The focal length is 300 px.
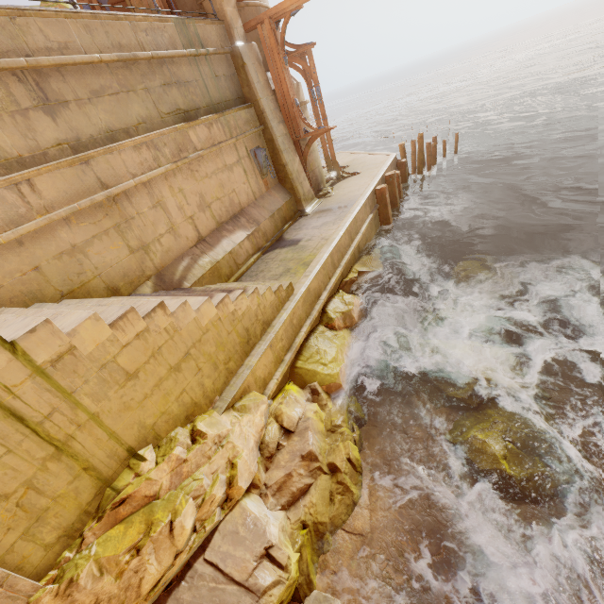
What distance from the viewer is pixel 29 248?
4824mm

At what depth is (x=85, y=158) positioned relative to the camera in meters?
5.48

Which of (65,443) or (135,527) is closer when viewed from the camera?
(65,443)

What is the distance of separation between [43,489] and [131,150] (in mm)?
6050

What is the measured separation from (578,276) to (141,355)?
32.3 feet

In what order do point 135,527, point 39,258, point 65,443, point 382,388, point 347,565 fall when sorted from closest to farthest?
point 65,443 → point 135,527 → point 347,565 → point 39,258 → point 382,388

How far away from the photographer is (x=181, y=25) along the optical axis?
7508 mm

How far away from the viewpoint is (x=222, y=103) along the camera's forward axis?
8727mm

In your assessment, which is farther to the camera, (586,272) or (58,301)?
(586,272)

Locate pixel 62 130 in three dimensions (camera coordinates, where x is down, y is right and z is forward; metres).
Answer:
(-3.04, -4.25, 5.36)

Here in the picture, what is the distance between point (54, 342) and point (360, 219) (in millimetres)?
8991

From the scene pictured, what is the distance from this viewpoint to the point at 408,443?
16.9 feet

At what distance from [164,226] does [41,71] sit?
309cm

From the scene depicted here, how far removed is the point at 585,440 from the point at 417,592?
332 cm

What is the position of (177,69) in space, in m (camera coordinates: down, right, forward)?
(-5.72, -3.05, 7.42)

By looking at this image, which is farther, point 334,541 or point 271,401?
point 271,401

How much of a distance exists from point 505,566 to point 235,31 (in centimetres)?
1309

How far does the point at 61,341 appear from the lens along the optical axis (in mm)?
2977

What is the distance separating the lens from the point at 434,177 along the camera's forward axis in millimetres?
16297

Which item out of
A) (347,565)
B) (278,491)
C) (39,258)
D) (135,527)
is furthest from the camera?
(39,258)

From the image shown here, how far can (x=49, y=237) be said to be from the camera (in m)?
5.05

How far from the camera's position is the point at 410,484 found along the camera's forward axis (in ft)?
14.9

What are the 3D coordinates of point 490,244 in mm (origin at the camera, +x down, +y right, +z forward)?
(-1956, 6449, 10344)
